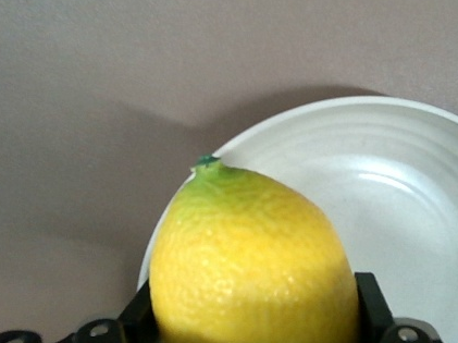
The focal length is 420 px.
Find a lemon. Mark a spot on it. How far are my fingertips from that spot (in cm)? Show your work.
Where the fingertips would meet: at (265, 300), depth ≈ 16.4 cm
Lemon: at (256, 298), depth ≈ 11.2 cm
Ahead = object depth - fingertip depth = 11.2 - 16.4 = -5.2 cm
Right of the fingertips ≈ 0.1 cm
Down from the fingertips ≈ -2.0 cm
Distance = sqrt(ahead^2 + right^2 + down^2) = sqrt((-5.2)^2 + 0.1^2 + (-2.0)^2) = 5.6 cm
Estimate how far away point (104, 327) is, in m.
0.114
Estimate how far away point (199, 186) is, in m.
0.132
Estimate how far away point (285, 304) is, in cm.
11.3
